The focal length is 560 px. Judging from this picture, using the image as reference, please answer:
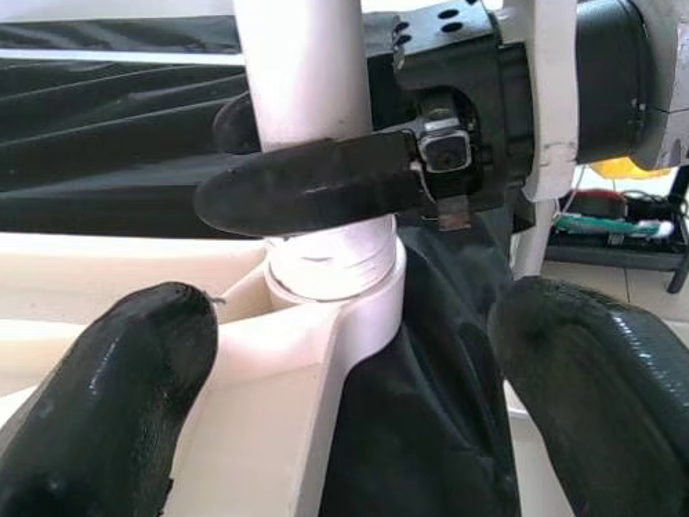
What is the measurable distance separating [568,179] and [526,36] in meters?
0.040

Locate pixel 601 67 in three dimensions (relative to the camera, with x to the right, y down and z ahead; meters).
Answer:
(0.065, -0.049, 0.147)

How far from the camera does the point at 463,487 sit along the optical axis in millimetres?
160

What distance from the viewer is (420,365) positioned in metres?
0.195

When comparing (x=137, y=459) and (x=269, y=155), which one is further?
(x=269, y=155)

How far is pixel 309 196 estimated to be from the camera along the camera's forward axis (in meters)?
0.146

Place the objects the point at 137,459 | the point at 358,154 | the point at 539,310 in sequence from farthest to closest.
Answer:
1. the point at 358,154
2. the point at 539,310
3. the point at 137,459

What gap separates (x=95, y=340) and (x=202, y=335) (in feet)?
0.076

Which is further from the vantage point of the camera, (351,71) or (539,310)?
(351,71)

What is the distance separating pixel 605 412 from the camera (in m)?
0.069

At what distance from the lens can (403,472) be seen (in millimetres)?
163

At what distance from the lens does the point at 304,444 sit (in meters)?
0.152

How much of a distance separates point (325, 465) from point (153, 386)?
10.2cm

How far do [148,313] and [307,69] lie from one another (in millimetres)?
96

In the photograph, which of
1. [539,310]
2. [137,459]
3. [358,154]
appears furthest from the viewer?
[358,154]

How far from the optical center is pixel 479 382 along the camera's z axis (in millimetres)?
189

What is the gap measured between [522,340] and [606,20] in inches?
3.97

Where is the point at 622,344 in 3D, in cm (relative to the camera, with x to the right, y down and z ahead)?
(3.4, 1.1, 7.0)

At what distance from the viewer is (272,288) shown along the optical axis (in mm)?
187

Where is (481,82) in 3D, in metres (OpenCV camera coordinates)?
(0.034, -0.044, 0.145)

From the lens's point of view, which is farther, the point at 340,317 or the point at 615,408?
the point at 340,317

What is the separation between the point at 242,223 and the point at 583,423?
105 millimetres

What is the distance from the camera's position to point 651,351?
6.8 cm
